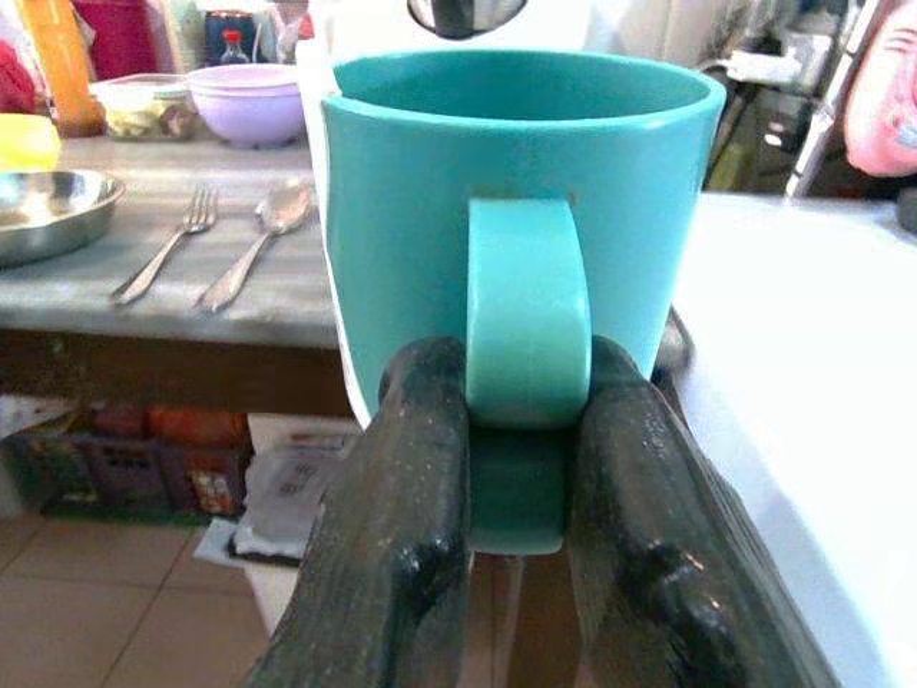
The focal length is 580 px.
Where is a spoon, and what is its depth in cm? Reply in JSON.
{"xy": [281, 214], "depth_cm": 43.1}
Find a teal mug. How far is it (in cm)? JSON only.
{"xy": [513, 189], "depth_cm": 8.6}
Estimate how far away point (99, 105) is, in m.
0.667
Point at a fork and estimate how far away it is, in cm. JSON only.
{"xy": [198, 218], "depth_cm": 44.2}
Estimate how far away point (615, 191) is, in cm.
9.0
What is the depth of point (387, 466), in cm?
6.2
